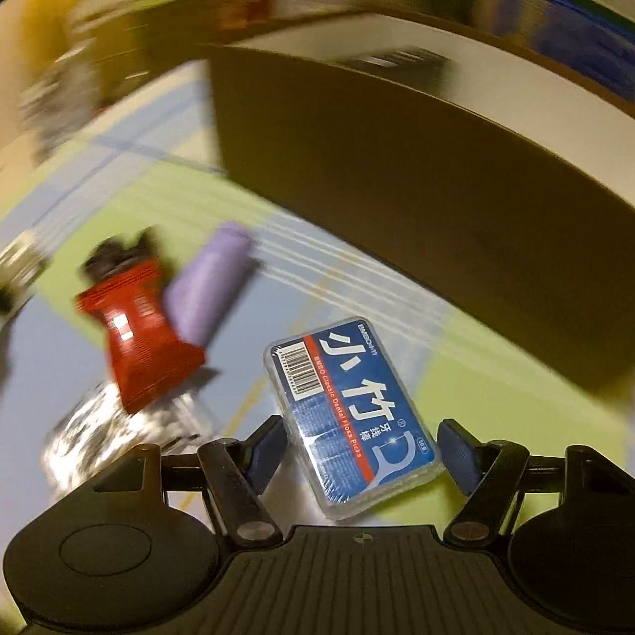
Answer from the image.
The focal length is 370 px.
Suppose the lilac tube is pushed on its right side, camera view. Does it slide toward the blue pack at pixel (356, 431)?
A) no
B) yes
A
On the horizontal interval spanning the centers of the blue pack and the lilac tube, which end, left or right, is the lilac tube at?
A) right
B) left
B
